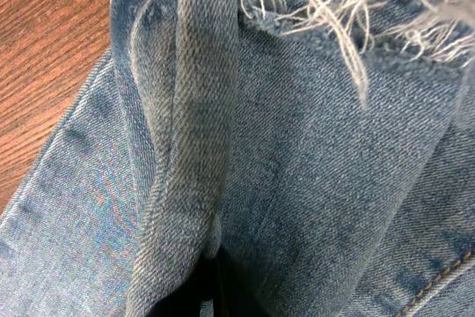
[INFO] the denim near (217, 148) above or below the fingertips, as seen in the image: above
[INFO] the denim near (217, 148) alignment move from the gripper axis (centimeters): 0.3 to the right and 3.7 up
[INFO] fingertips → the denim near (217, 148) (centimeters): 3.8
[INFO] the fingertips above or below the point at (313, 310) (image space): above
